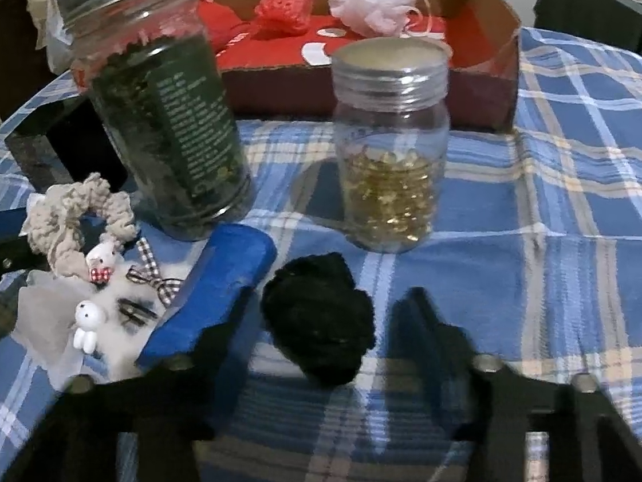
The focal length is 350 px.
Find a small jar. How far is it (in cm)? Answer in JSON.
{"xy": [392, 122], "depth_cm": 11.0}
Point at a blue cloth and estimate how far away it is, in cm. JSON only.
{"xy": [611, 239], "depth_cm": 12.2}
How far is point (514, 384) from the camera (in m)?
0.065
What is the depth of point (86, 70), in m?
0.106
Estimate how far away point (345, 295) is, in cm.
10.5
